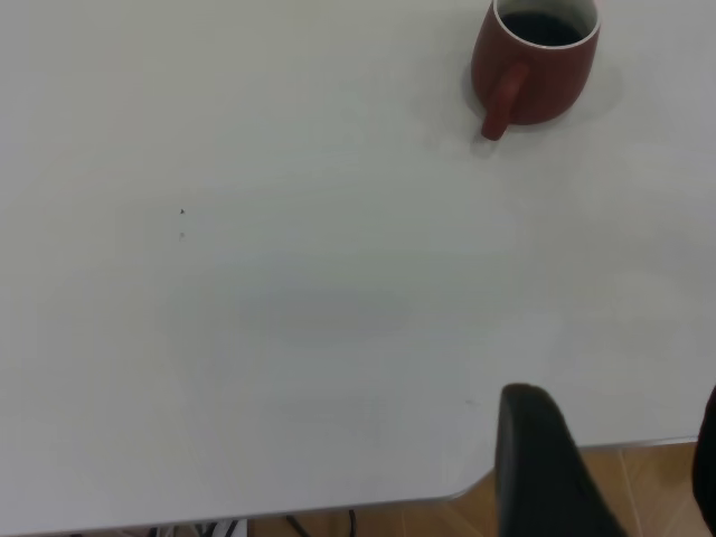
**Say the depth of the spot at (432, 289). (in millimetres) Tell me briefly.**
The spot at (432, 289) sits about 524 mm away.

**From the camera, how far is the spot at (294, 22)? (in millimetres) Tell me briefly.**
It's about 637 mm away.

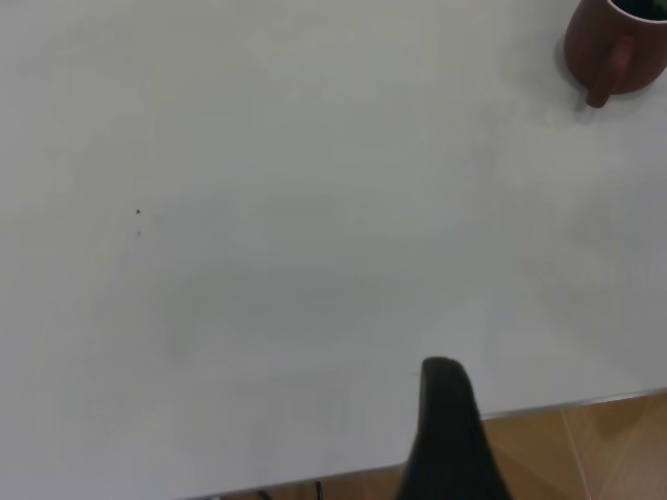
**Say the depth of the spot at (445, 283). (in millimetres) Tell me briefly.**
The spot at (445, 283) sits about 519 mm away.

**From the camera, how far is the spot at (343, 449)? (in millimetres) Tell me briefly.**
It's about 465 mm away.

